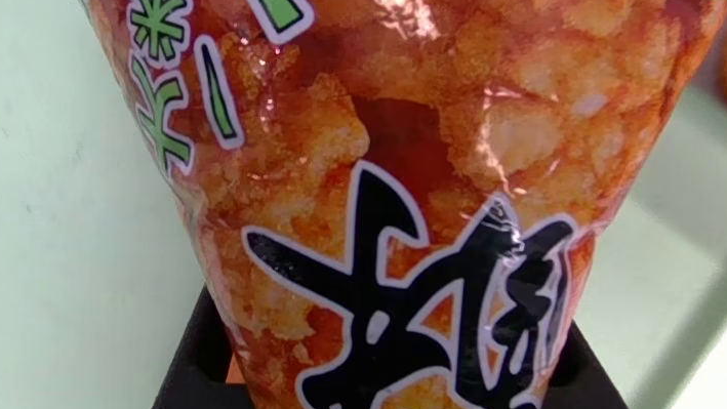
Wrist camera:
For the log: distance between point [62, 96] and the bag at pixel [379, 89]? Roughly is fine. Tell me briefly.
21 cm
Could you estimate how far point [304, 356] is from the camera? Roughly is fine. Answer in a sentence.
I'd estimate 6 cm.
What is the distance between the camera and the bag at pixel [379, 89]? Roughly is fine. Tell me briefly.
Roughly 6 cm from the viewpoint.
